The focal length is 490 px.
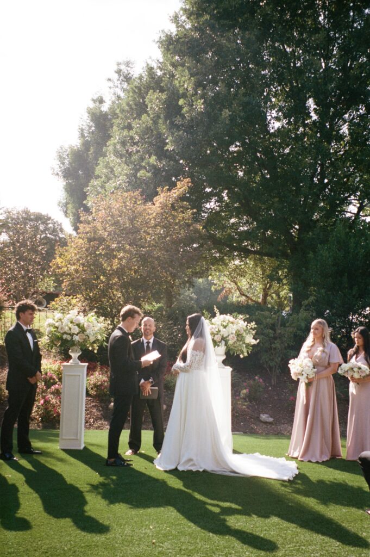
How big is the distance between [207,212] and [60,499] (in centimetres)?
1649

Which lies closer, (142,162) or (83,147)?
(142,162)

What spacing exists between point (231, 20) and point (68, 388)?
1688cm

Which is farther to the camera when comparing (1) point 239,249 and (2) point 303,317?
(1) point 239,249

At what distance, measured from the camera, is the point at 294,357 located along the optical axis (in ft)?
48.9

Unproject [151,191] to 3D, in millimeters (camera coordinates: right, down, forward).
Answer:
(-1335, -3512, 19672)

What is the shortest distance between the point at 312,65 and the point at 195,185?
20.6ft

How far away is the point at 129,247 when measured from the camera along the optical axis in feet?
51.5

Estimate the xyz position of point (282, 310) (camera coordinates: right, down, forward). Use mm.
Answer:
(3276, 1071, 16453)

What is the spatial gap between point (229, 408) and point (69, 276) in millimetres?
9118

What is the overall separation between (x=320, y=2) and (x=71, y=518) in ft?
67.6

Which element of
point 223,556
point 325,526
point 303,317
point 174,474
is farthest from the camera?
point 303,317

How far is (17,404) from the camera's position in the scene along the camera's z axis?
7.33 meters

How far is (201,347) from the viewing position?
23.7 feet

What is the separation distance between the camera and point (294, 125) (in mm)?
19125

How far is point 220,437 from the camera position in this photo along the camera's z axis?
7066mm

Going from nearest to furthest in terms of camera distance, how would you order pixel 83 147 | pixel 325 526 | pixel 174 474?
pixel 325 526 < pixel 174 474 < pixel 83 147

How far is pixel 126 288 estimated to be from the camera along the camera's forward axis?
1600 cm

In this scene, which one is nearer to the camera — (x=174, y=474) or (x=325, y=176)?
(x=174, y=474)

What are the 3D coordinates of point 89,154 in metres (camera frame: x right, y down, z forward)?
(-7.58, -9.80, 38.72)

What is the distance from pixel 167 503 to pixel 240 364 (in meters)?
10.5

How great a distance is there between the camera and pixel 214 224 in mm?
21156

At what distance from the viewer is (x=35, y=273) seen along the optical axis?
20.9 meters
